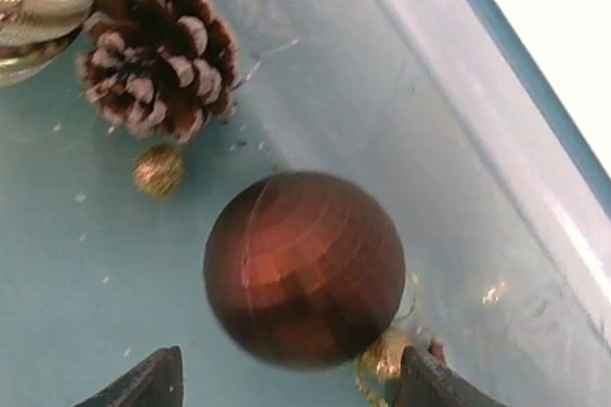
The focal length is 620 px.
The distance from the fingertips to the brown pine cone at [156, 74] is 7.4 cm.
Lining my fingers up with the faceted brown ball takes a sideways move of 0.3 cm to the right.
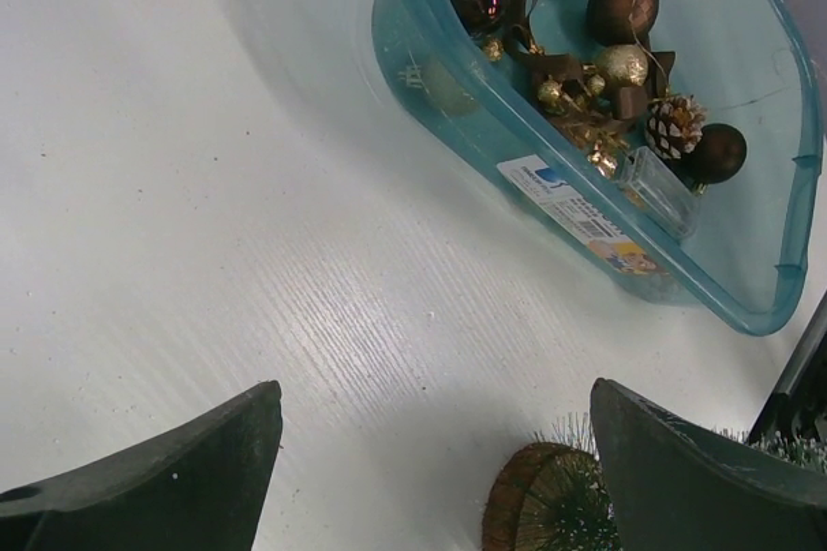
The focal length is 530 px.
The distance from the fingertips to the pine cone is 33.6 cm.
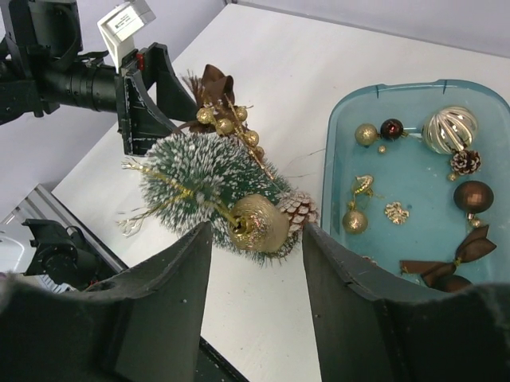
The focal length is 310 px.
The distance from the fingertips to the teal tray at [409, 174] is 44.0 cm.
